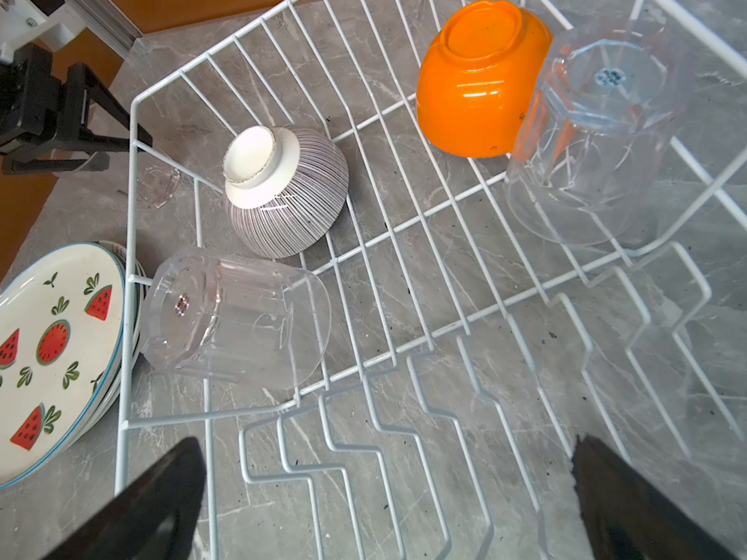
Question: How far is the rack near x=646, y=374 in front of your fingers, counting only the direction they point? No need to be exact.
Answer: 10 cm

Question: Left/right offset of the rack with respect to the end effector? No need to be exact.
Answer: Right: 15 cm

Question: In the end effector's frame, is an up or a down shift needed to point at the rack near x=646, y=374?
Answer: Down

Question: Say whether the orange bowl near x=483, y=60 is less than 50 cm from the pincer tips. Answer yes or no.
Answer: Yes

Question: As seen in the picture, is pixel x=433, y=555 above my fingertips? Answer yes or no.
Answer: No

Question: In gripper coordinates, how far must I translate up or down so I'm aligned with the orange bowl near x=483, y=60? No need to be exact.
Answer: Up: 8 cm

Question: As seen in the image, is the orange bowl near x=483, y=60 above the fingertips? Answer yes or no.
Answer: Yes

